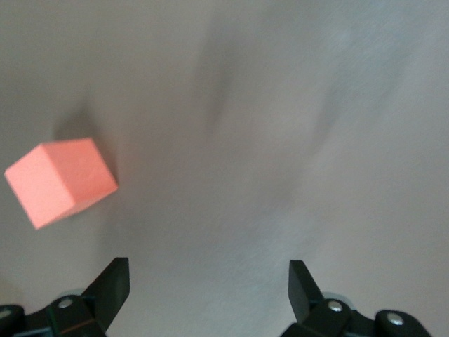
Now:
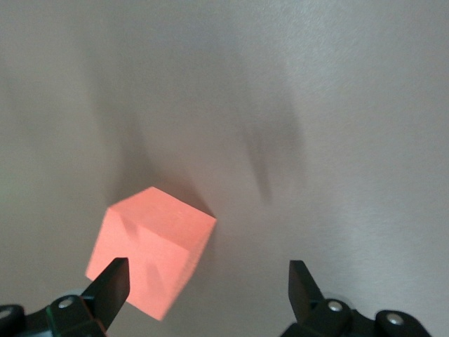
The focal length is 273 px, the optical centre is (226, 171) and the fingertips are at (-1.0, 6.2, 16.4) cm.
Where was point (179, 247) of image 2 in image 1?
[71, 197]
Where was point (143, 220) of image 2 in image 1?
[60, 165]
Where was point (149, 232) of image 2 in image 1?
[58, 176]
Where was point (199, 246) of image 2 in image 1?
[86, 204]
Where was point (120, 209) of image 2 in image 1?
[48, 149]
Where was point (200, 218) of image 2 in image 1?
[106, 182]
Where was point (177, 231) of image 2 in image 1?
[79, 184]
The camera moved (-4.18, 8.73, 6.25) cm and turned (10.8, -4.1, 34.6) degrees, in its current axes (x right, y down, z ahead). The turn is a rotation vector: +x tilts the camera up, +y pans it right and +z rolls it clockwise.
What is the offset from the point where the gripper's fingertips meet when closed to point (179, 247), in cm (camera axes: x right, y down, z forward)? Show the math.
Same point in image 1: (71, 197)
Lens distortion: small
With the camera's turn undone = (71, 197) rotated by (-10.8, 4.1, -34.6) degrees = (144, 328)
Parallax in y = 328 - 247 = 81 px
Pixels from centre = 328 - 171 = 157 px
Depth = (focal length × move down - pixels from centre × move ahead) / parallax = (273 × 8.73 - 157 × 6.25) / 81 = (2383.29 - 981.25) / 81 = 1402.04 / 81 = 17.3 cm
Right of the camera = (x - centre x) × depth / focal length = (179 - 226) × 17.3 / 273 = -3.0 cm
Down from the camera = (y - centre y) × depth / focal length = (247 - 171) × 17.3 / 273 = 4.8 cm
Offset = (right, down, depth) - fingertips = (-3.0, 4.8, 17.3) - (-1.0, 6.2, 16.4) = (-2.0, -1.4, 0.9) cm
Between the fingers? maybe
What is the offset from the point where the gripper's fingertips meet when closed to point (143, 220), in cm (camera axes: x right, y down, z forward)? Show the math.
Same point in image 1: (60, 165)
Lens distortion: small
With the camera's turn undone = (60, 165) rotated by (-10.8, 4.1, -34.6) degrees = (119, 304)
Parallax in y = 304 - 220 = 84 px
Pixels from centre = 304 - 171 = 133 px
Depth = (focal length × move down - pixels from centre × move ahead) / parallax = (273 × 8.73 - 133 × 6.25) / 84 = (2383.29 - 831.25) / 84 = 1552.04 / 84 = 18.5 cm
Right of the camera = (x - centre x) × depth / focal length = (143 - 226) × 18.5 / 273 = -5.6 cm
Down from the camera = (y - centre y) × depth / focal length = (220 - 171) × 18.5 / 273 = 3.3 cm
Offset = (right, down, depth) - fingertips = (-5.6, 3.3, 18.5) - (-1.0, 6.2, 16.4) = (-4.6, -2.9, 2.1) cm
Between the fingers? no
